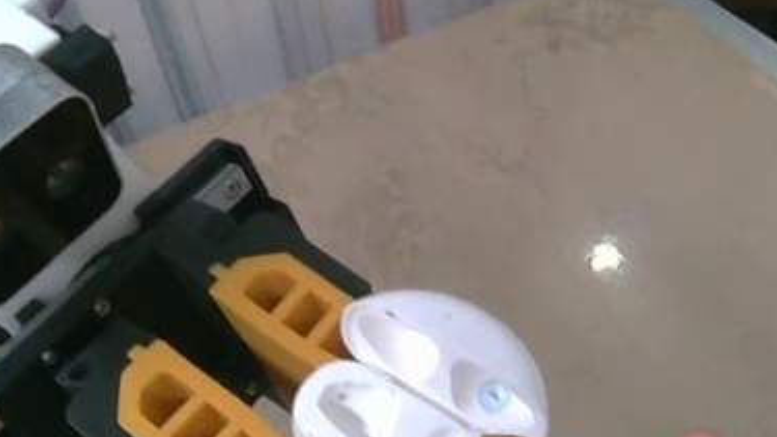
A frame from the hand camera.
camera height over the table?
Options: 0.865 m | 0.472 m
0.472 m
